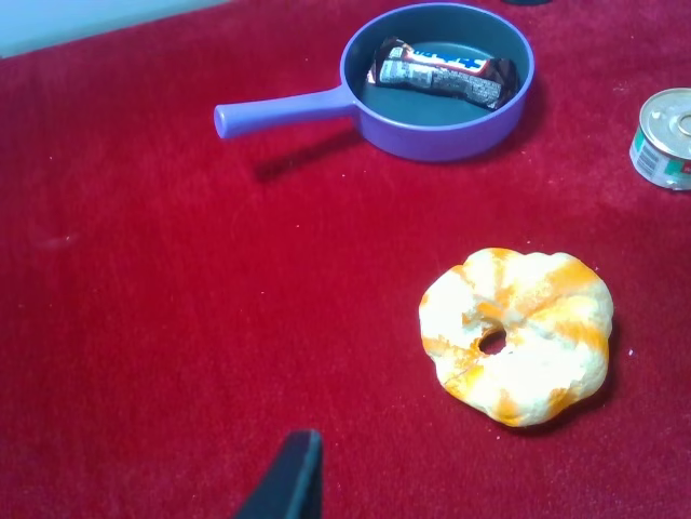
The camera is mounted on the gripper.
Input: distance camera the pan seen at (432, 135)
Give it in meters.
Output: 0.449
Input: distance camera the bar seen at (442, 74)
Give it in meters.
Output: 0.494
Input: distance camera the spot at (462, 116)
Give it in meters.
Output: 0.495
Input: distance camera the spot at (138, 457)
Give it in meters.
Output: 0.372
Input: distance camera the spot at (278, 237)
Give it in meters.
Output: 0.452
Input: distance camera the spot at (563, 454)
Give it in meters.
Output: 0.356
